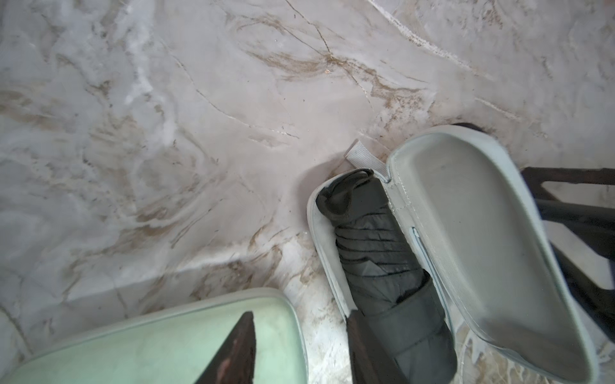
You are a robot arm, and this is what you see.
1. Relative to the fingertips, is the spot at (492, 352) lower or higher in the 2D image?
lower
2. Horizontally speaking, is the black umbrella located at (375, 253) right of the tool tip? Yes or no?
yes
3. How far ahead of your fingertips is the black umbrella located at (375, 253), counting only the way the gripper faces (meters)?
0.067 m
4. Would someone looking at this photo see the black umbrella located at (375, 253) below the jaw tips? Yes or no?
no
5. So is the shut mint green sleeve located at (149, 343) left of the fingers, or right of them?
left
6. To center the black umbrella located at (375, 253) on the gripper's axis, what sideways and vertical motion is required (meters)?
0.055 m right / 0.021 m down
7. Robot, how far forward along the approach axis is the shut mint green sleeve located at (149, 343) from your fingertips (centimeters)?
1.7 cm
